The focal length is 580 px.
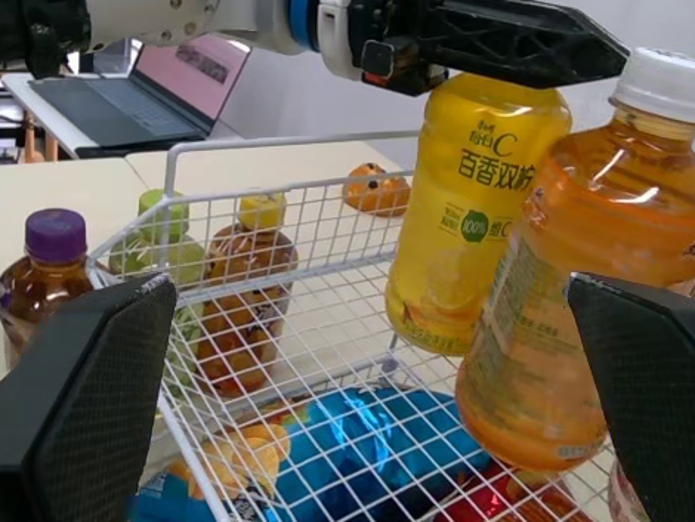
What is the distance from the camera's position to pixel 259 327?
37.9 cm

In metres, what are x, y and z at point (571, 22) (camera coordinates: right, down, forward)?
(0.074, -0.079, 0.189)

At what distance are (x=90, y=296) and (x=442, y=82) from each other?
0.656 feet

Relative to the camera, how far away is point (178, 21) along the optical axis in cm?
23.9

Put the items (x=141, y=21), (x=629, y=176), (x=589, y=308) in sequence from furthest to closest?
1. (x=141, y=21)
2. (x=629, y=176)
3. (x=589, y=308)

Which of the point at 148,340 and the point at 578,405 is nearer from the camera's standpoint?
the point at 148,340

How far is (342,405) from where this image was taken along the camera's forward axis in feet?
0.98

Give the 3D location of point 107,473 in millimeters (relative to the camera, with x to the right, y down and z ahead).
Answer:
(-30, 27, 72)

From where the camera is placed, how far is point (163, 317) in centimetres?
9.5

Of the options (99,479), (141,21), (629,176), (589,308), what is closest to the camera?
(99,479)

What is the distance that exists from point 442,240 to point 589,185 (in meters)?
0.09

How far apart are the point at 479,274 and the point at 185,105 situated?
3.394 ft

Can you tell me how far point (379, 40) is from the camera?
22.7 cm

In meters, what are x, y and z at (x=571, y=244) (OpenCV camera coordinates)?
(0.066, -0.005, 0.172)

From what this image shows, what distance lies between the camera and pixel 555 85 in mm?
200

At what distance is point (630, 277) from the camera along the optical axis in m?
0.17

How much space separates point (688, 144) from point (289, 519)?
0.21 meters

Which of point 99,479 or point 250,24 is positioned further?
point 250,24

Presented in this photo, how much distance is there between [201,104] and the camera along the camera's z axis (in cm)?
113.3

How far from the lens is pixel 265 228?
0.36 meters

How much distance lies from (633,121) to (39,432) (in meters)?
0.17

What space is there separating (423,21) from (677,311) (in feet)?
0.56

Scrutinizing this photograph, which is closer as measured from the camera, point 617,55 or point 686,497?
point 686,497
